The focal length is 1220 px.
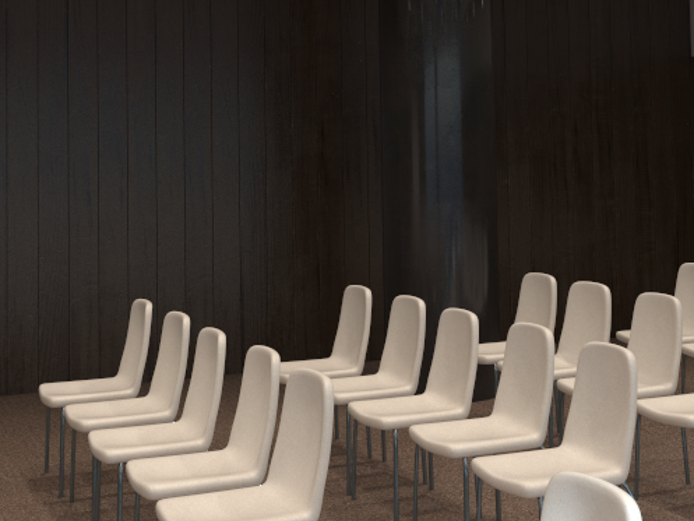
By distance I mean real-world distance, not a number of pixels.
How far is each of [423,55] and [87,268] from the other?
291 centimetres

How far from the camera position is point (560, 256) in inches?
414

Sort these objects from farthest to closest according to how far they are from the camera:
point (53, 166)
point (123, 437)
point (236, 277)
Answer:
point (236, 277) > point (53, 166) > point (123, 437)

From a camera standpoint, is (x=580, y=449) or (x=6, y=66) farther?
(x=6, y=66)

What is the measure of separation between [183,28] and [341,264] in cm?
222

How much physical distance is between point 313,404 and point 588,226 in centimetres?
663

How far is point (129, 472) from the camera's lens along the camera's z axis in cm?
483

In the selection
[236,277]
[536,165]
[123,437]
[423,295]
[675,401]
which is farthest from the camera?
[536,165]

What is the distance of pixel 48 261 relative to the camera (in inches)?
347

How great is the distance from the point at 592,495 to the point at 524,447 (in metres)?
2.27

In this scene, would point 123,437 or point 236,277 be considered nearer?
point 123,437

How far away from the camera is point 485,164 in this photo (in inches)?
323

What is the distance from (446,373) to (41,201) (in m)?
3.93

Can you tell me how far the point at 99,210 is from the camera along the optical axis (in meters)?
8.93

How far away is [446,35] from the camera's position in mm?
7985

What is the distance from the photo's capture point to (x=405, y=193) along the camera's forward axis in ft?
26.8

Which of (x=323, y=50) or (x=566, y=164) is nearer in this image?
(x=323, y=50)

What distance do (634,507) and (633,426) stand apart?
1.92 metres

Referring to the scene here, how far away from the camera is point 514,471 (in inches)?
186

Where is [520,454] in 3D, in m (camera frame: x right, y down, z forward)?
(0.68, 0.74, 4.91)

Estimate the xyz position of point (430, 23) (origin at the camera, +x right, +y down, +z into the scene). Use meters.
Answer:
(0.56, -1.57, 7.98)

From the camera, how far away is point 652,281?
10896mm

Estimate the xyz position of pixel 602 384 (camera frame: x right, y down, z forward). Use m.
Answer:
(1.00, 0.48, 4.88)
